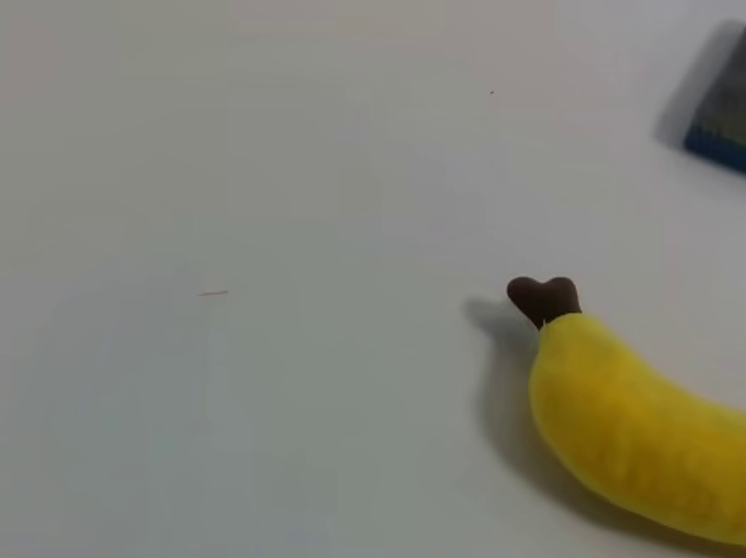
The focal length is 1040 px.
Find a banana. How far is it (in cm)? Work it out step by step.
Position in the image: (683, 460)
Endpoints: (591, 489), (666, 380)
Span in the image = √((666 − 591)² + (489 − 380)²) = 132 px
Real span ≈ 4.9 cm
Distance = focal length × real span ÷ span in the image = 1040 × 4.9 ÷ 132 = 38.6 cm
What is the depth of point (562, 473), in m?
0.41
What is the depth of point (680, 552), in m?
0.40
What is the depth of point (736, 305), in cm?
46.3
